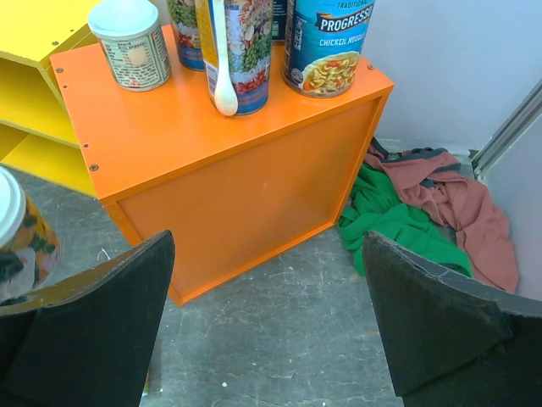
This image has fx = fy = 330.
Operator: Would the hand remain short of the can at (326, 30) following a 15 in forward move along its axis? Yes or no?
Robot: no
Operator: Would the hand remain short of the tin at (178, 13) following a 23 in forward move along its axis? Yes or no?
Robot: no
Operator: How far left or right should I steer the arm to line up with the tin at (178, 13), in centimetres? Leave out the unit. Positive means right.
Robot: -9.2
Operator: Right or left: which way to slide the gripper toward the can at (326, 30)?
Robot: right
